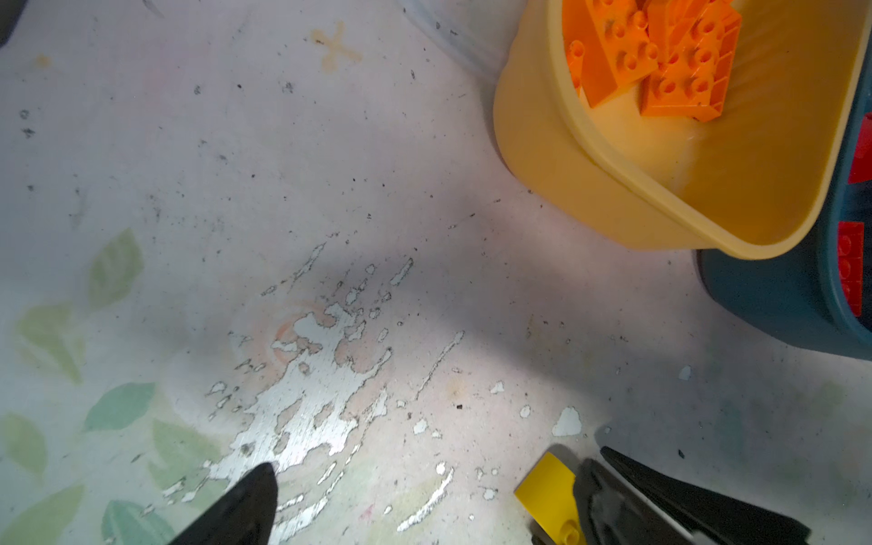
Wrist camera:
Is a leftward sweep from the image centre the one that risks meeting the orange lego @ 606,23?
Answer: No
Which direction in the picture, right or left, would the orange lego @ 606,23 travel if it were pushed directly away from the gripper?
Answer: Right
